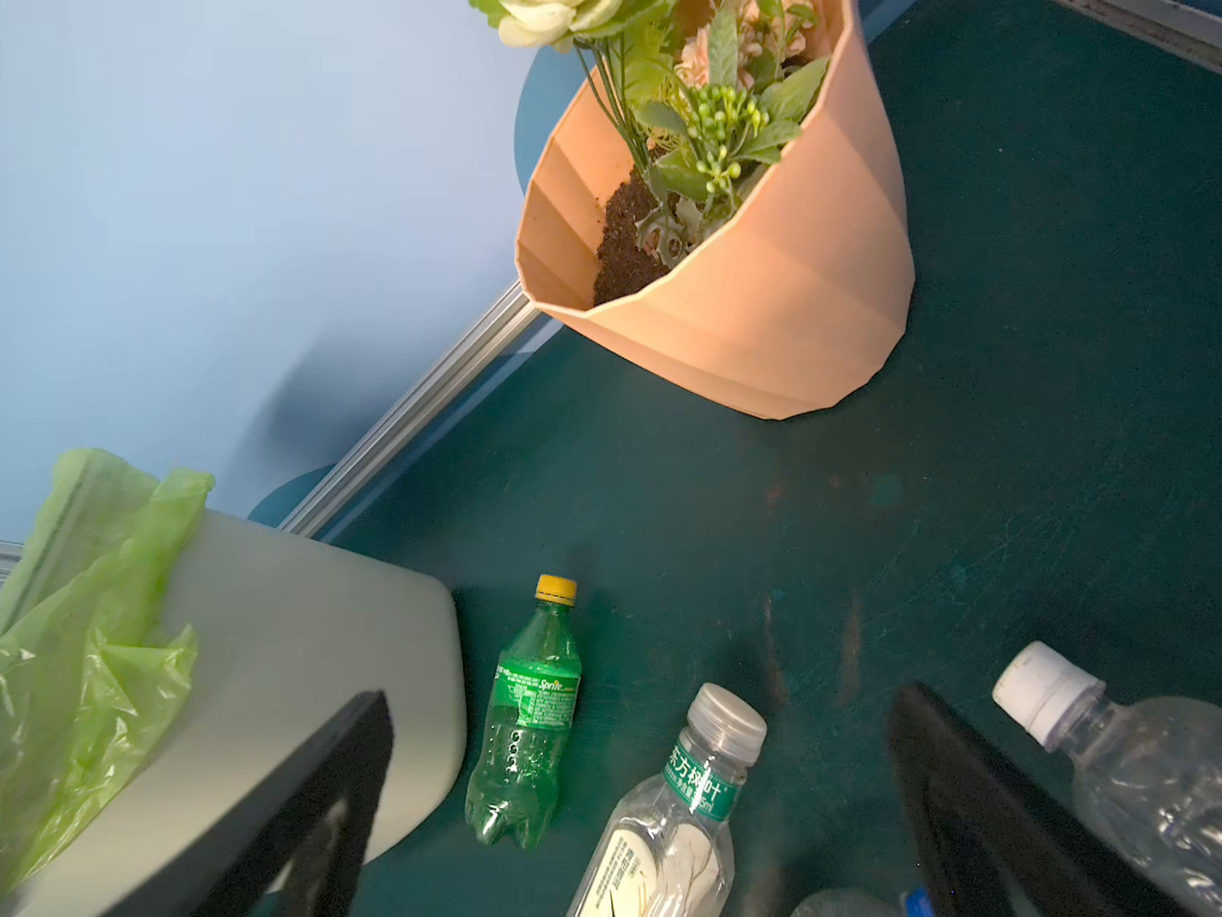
the green Sprite bottle at (537, 679) width estimate (cm):
5.9
more distant of the white cap at (1041, 685) / the green Sprite bottle at (537, 679):
green Sprite bottle
